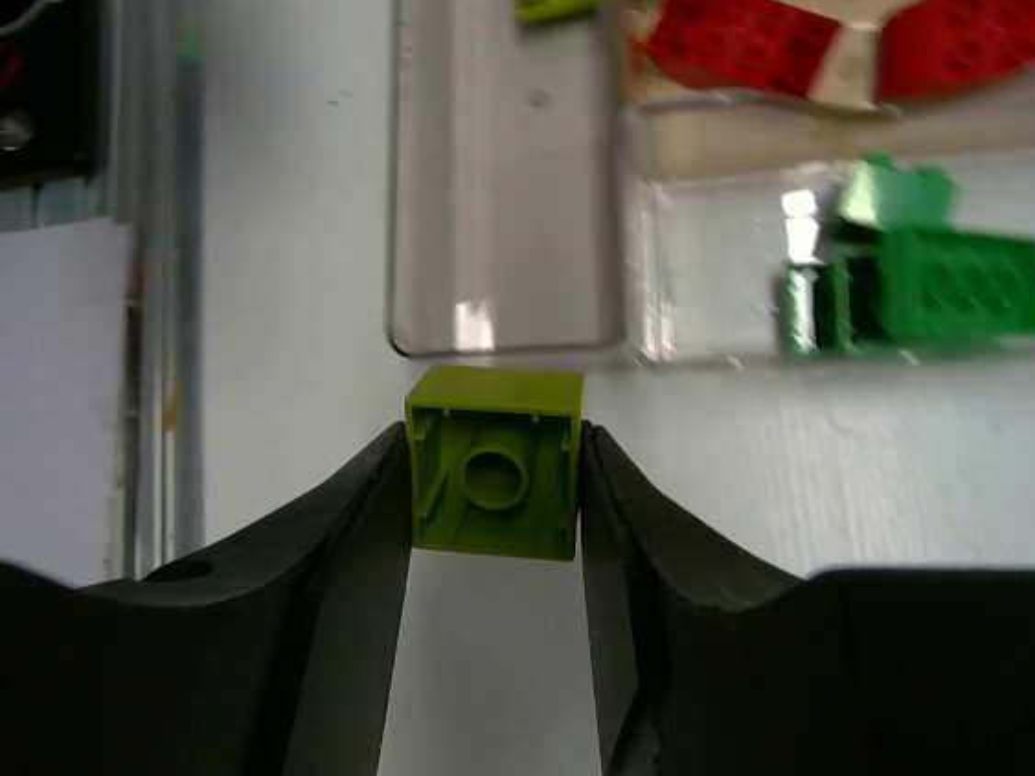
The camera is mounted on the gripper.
(1) If y counts upward from the bottom of the image, does max(y of the green lego at <495, 434>, y of the red lego at <956, 39>) equal the y of the green lego at <495, 434>?
Solution: no
(2) If the image were wrongly displayed as its mirror image, which way would one look from the green lego at <495, 434> to find the red lego at <956, 39>, right or left?
Solution: left
(3) If a scanner moves across this frame right to left, which of the green lego at <495, 434> or the red lego at <956, 39> gets scanned earlier?
Solution: the red lego
(4) A gripper starting at the camera moves straight at a fixed speed. Which of the green lego at <495, 434> or the red lego at <956, 39> takes more time to reach?
Solution: the red lego
